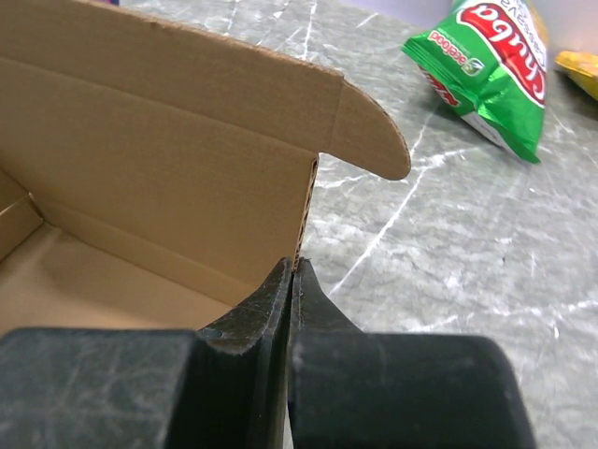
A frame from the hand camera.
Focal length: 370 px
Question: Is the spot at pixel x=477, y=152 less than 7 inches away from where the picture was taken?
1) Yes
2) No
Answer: 2

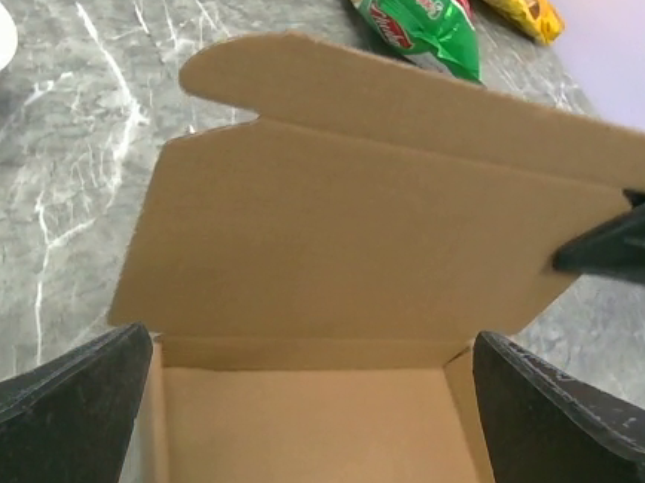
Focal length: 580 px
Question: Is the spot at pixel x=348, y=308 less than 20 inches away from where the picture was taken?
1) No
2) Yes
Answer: 2

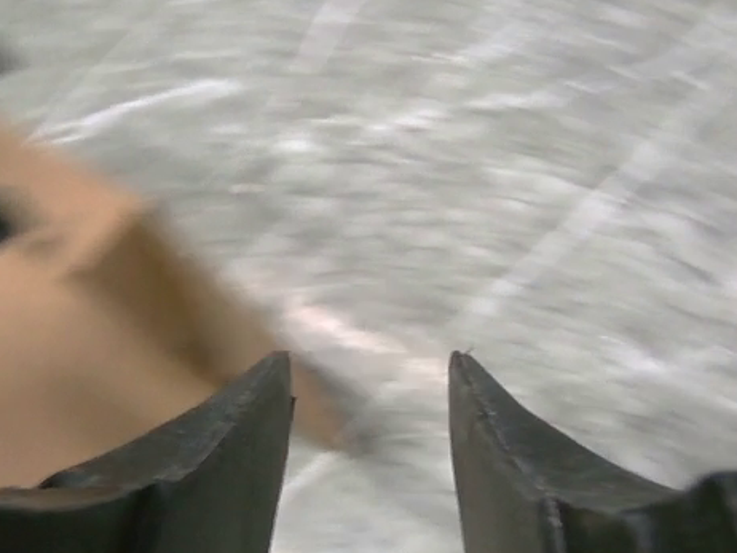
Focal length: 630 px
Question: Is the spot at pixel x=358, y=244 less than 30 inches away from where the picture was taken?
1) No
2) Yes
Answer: 2

